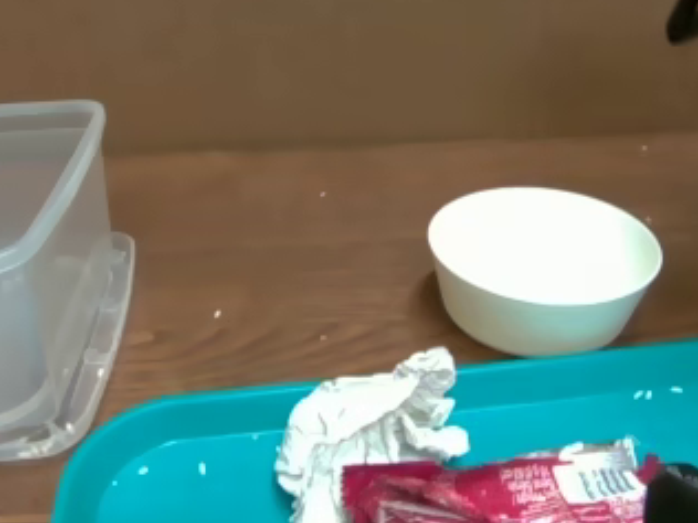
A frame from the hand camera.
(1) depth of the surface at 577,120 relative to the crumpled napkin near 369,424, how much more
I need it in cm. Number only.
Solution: 33.2
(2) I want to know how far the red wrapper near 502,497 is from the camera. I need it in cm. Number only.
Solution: 28.4
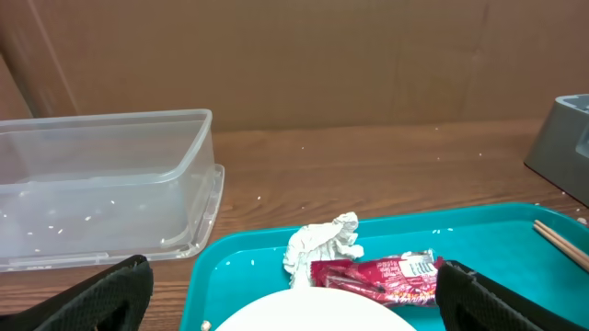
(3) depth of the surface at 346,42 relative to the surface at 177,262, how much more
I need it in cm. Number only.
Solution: 21.9
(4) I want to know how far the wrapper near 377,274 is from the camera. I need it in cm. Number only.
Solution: 27.6
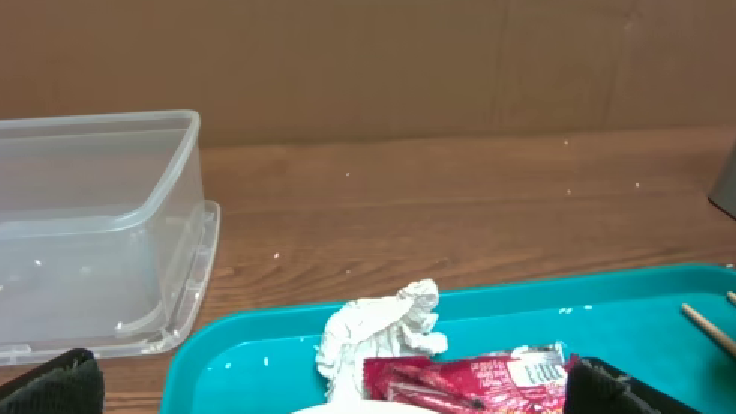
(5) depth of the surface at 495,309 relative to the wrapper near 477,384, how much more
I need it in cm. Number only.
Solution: 6.6
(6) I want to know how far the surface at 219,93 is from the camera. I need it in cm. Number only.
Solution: 57.6
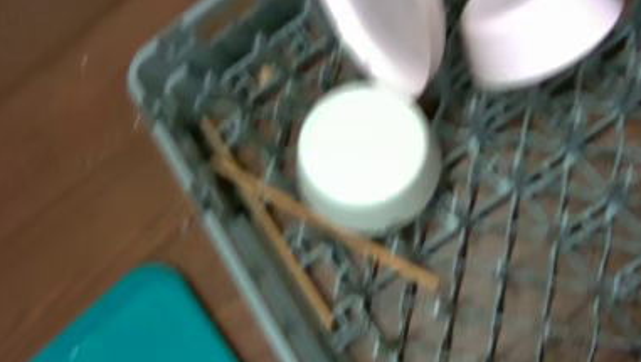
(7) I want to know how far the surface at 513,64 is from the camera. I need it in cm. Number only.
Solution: 37.8
